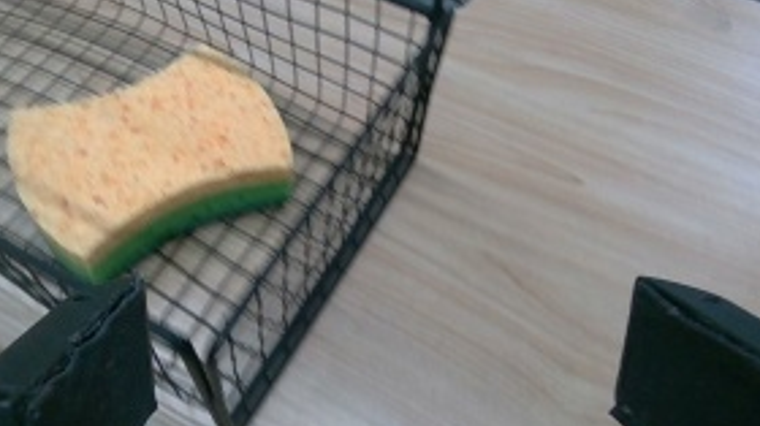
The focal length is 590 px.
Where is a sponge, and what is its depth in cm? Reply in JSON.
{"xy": [142, 161], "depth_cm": 21.6}
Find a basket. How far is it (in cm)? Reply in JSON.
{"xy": [71, 17], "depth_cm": 29.7}
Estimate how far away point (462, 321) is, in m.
0.221
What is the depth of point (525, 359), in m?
0.214
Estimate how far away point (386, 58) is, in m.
0.291
